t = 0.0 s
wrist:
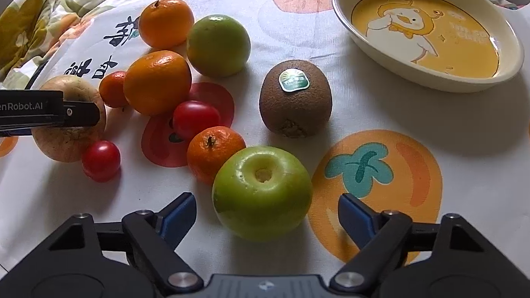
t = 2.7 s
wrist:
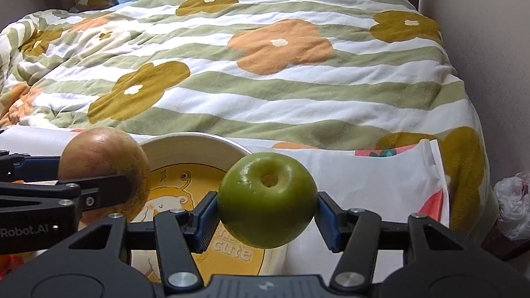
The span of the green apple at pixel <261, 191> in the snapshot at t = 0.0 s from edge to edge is 4.6 cm.
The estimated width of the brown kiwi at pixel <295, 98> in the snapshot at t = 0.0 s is 4.8 cm.
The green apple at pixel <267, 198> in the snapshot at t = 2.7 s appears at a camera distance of 11.5 cm.
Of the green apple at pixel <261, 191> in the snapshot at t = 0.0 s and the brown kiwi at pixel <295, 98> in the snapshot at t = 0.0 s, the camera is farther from the brown kiwi.
